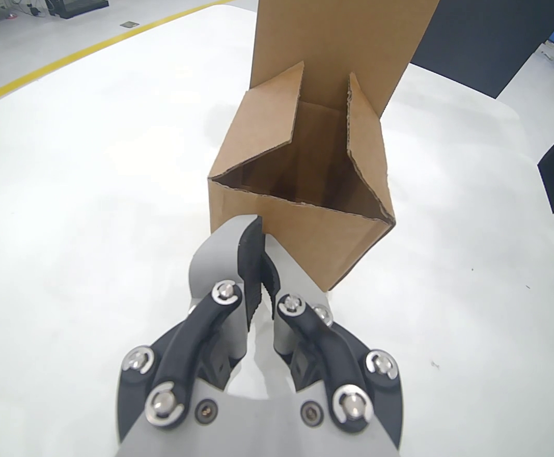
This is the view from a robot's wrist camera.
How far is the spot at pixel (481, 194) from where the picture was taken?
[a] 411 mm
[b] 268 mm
[b]
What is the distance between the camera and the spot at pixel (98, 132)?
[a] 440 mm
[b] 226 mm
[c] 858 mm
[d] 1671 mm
[b]
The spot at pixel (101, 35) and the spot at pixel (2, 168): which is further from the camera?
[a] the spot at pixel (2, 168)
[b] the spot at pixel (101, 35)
[b]
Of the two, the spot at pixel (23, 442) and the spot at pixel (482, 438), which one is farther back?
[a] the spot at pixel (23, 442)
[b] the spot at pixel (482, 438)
[b]
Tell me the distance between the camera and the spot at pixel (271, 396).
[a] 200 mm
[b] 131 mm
[b]
